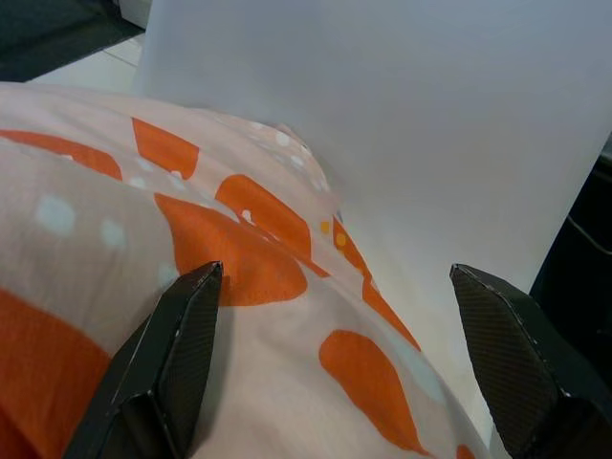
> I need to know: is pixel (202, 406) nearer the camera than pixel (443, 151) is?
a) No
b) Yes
b
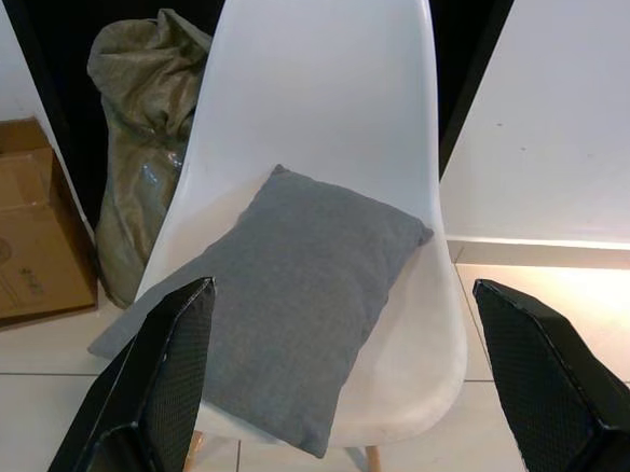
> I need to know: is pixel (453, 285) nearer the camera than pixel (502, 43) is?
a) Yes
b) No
a
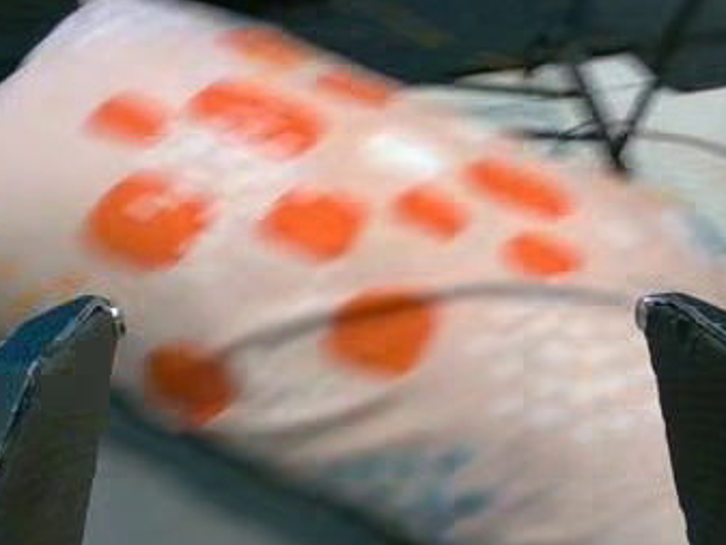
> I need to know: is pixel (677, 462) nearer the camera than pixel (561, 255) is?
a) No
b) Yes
b
